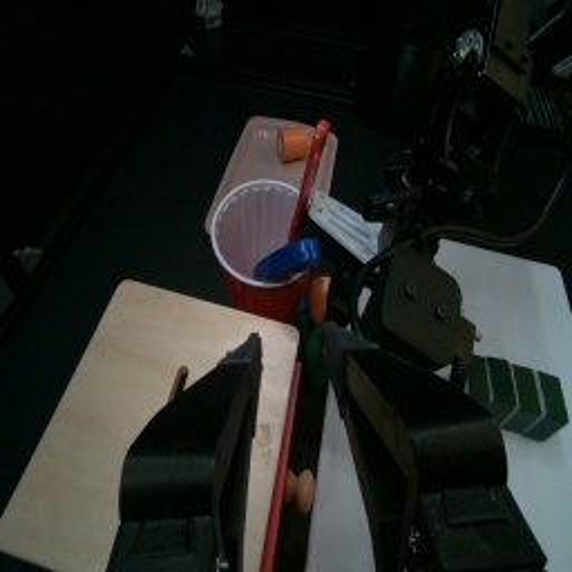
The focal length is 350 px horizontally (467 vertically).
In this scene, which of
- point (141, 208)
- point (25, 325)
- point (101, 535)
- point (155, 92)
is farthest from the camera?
point (155, 92)

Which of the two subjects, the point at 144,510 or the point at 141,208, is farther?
the point at 141,208

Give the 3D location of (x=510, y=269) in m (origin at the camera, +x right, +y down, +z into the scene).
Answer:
(0.285, -0.019, 0.442)

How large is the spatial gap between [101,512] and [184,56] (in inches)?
24.35

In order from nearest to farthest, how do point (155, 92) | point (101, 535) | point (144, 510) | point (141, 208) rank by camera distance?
point (144, 510) < point (101, 535) < point (141, 208) < point (155, 92)

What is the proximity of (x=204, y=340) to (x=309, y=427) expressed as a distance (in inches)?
5.43

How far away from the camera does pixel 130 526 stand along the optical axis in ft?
0.226

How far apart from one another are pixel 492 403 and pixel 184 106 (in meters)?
0.549

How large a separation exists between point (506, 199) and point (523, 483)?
0.317 meters

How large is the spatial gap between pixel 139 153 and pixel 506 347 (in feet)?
1.735

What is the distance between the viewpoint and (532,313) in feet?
1.348

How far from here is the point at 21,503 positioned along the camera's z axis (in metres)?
0.200

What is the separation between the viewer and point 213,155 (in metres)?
0.532

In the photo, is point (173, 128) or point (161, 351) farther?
point (173, 128)

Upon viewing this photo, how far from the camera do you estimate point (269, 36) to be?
0.704 meters

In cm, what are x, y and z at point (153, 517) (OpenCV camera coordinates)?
(-2.7, 3.4, 6.9)

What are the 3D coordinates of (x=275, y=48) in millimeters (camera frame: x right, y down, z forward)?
(-21, -355, 685)

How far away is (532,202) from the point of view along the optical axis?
50.8 centimetres

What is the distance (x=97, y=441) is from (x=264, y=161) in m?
0.388

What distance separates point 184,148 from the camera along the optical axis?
1.762 feet

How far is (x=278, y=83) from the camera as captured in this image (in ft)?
2.035

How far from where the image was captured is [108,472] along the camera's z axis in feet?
0.688

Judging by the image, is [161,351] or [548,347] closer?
[161,351]
